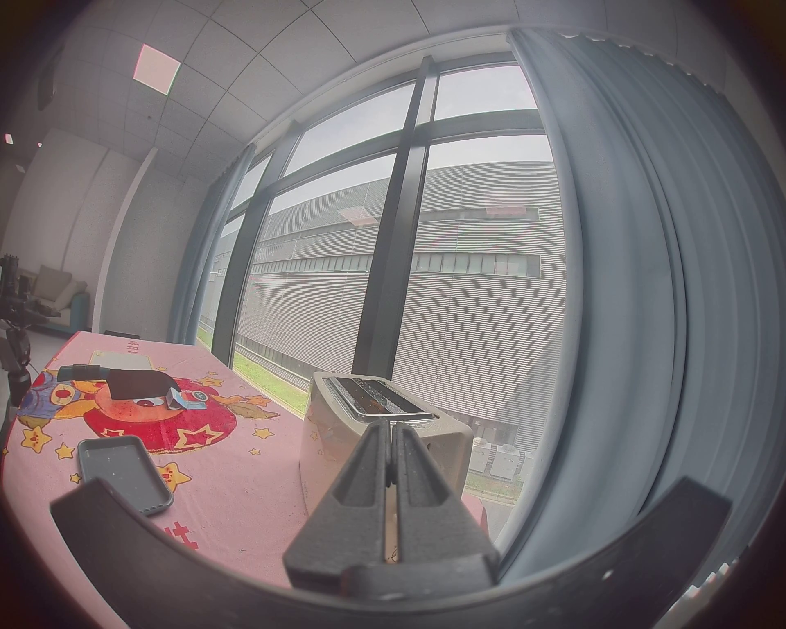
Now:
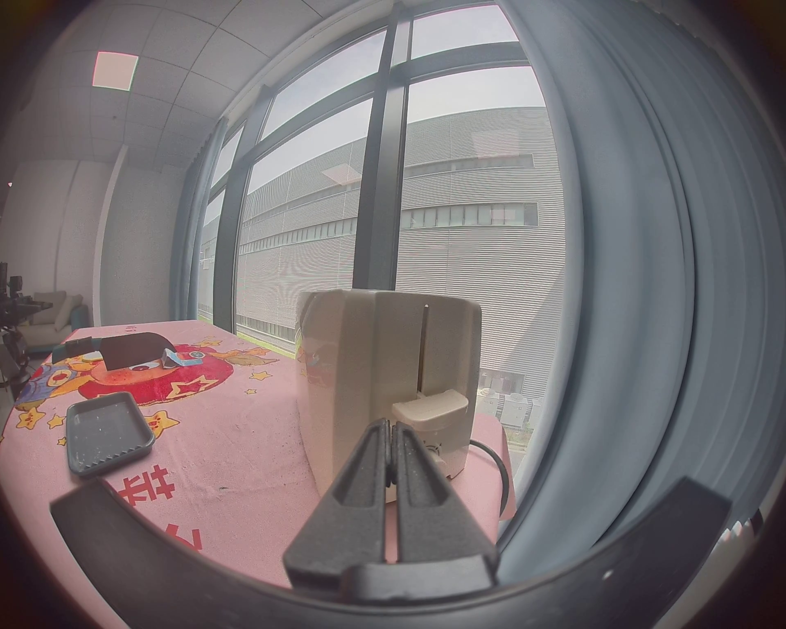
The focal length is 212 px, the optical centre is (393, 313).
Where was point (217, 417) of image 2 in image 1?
[227, 478]
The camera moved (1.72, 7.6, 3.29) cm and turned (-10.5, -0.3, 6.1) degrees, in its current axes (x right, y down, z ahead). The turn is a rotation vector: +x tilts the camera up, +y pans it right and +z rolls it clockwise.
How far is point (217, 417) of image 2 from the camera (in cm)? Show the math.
Match in image 1: (227, 478)
Lens distortion: too large to triangulate
Depth ≈ 19.7 cm
